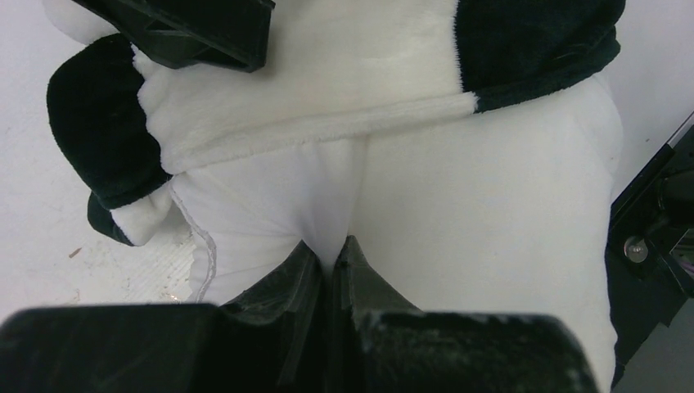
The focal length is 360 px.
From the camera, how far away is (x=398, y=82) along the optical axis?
16.1 centimetres

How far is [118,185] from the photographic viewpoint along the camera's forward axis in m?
0.173

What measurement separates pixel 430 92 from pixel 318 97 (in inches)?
2.08

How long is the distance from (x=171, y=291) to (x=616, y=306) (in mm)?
462

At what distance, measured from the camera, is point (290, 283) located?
9.1 centimetres

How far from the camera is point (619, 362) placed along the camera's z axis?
1.255ft

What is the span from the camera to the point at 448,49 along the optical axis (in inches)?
6.54

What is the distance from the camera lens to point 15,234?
1.013 ft

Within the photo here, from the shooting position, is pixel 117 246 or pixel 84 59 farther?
pixel 117 246

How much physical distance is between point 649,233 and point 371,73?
416mm

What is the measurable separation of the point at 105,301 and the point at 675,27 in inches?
27.11

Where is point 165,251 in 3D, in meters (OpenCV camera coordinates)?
(-0.166, 0.047, 0.325)

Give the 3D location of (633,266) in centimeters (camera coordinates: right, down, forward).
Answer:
(32.1, 7.3, 38.8)

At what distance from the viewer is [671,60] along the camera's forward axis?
41.7 cm

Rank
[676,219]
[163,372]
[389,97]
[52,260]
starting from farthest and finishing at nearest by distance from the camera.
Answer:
1. [676,219]
2. [52,260]
3. [389,97]
4. [163,372]

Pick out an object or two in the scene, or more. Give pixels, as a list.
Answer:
- bare pillow [458,213]

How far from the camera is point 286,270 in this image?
101 mm

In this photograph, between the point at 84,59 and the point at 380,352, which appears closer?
the point at 380,352
